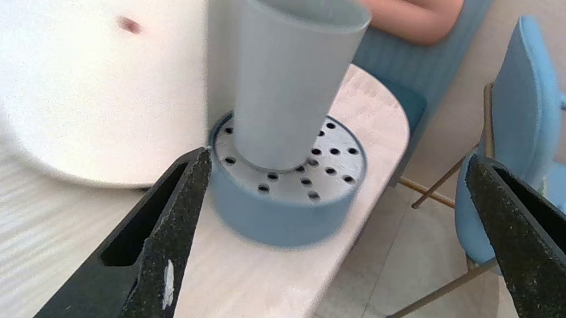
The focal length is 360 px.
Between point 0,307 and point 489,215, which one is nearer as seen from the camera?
point 489,215

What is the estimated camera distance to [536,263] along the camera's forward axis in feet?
0.266

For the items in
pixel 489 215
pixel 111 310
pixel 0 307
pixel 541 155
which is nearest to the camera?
pixel 111 310

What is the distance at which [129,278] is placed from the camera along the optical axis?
0.075m

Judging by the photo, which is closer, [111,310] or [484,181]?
[111,310]

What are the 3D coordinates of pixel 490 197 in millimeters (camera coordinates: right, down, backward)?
(64, 12, -107)

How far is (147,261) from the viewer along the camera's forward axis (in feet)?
0.263

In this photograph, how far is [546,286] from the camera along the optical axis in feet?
0.253

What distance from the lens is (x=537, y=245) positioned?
0.266ft

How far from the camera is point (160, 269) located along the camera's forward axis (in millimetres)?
87

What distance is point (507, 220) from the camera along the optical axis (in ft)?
0.312

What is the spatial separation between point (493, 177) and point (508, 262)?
0.026m

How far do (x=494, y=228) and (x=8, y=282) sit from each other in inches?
13.08

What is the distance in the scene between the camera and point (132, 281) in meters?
0.075

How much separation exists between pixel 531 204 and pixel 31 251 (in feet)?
1.136

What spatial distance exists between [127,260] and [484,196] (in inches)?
4.16

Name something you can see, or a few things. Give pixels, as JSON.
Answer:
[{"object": "blue chair", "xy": [526, 137]}, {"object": "grey-blue cup", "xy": [293, 71]}, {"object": "round perforated drip tray", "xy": [291, 190]}]

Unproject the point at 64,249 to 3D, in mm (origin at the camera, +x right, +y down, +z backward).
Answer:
(-181, 76, -304)
